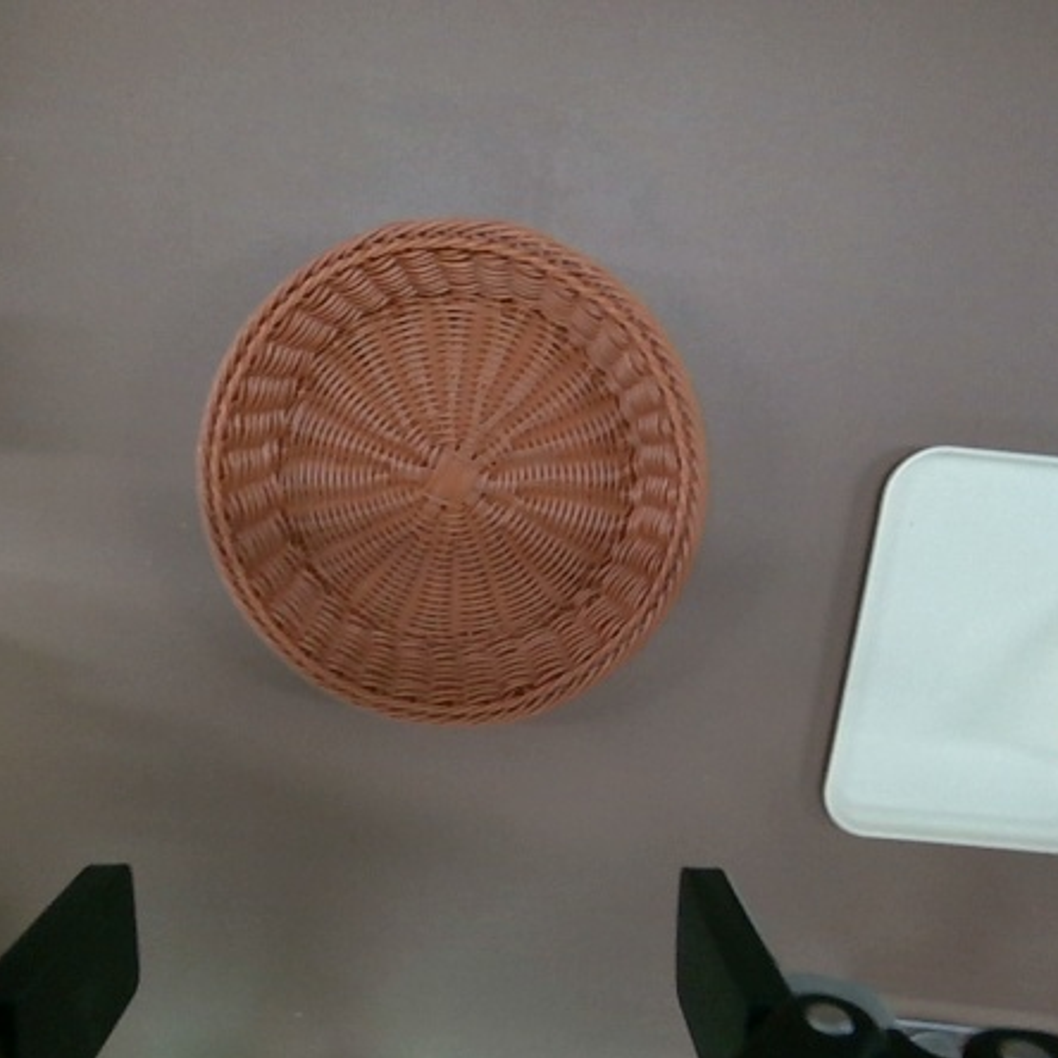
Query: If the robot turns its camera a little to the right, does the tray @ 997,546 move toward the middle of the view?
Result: yes
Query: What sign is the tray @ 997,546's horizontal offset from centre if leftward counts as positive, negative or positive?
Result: negative
